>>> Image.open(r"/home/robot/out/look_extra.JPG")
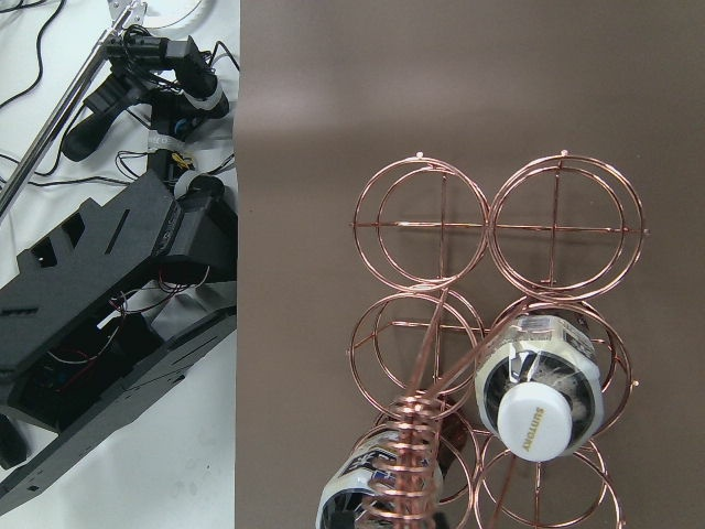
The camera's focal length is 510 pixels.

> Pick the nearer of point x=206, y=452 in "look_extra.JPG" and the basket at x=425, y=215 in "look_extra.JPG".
the basket at x=425, y=215 in "look_extra.JPG"
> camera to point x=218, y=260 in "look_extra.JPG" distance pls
~50.5 centimetres
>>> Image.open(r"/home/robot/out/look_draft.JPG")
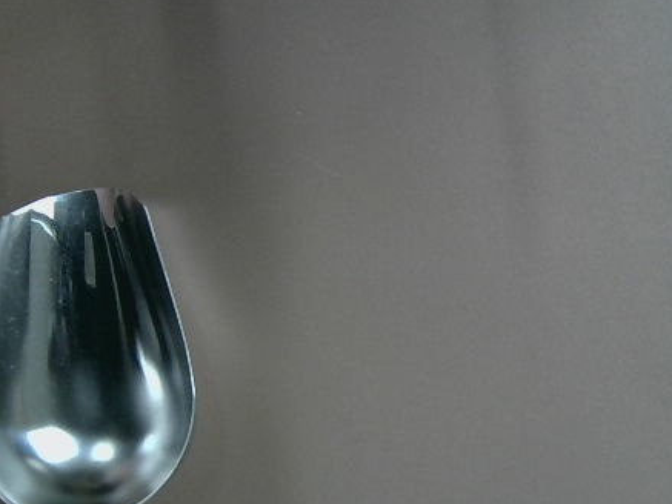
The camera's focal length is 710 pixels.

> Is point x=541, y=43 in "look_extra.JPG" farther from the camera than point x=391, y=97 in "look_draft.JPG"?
yes
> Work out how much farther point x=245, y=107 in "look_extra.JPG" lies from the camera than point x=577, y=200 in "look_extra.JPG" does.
~6.8 centimetres
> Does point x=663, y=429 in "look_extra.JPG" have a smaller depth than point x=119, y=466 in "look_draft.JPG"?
no
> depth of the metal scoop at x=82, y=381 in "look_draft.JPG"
~32.4 centimetres
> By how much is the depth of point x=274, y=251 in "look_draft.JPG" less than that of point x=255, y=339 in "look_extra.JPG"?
15.0 centimetres
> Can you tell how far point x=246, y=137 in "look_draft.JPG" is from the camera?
~34.0 centimetres
